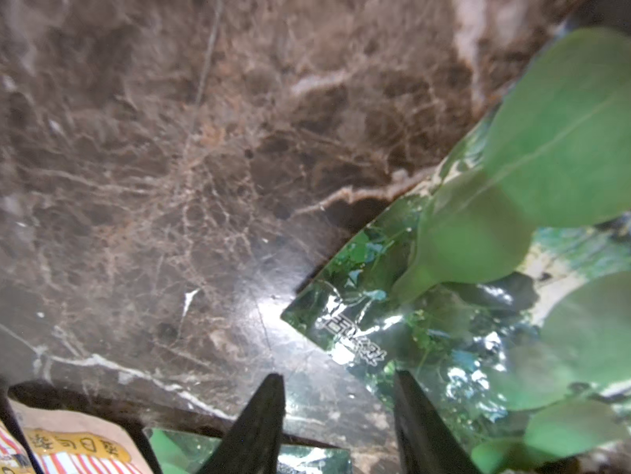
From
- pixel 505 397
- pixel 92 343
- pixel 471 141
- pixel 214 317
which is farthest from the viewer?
pixel 92 343

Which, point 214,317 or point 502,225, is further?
point 214,317

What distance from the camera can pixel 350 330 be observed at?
10.3 cm

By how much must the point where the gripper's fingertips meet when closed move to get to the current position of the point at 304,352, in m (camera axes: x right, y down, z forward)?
(-0.013, -0.004, 0.019)

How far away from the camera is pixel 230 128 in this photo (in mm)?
90

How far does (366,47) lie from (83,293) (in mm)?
164

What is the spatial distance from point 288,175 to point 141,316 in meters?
0.104

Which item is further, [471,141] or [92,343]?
[92,343]

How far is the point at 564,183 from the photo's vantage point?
0.066m

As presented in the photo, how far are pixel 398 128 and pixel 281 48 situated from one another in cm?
4.0

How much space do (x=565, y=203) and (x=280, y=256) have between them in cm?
9.0

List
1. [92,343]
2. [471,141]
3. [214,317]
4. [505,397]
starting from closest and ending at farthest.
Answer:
[471,141] < [505,397] < [214,317] < [92,343]

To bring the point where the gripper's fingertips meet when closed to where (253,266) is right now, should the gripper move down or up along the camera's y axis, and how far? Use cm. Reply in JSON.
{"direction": "up", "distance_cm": 3.9}

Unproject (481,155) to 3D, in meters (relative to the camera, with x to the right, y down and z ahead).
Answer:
(0.047, -0.021, 0.071)

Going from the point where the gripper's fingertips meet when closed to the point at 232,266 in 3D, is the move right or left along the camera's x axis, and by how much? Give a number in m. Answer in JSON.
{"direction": "left", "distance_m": 0.042}

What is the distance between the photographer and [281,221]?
0.096 metres

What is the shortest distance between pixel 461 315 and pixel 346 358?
0.157ft

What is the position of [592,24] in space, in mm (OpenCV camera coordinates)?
(64, -46, 55)

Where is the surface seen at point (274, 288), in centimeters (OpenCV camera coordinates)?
(-1.6, 1.9, 10.7)

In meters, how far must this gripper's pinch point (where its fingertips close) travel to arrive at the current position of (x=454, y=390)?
0.046

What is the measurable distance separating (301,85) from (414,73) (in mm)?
32

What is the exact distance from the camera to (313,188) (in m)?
0.089

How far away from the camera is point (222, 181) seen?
3.85 inches

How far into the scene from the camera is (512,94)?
0.064 m

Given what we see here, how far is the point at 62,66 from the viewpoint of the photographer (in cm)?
10.1

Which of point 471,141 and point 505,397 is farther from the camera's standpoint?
point 505,397

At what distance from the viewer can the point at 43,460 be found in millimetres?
207
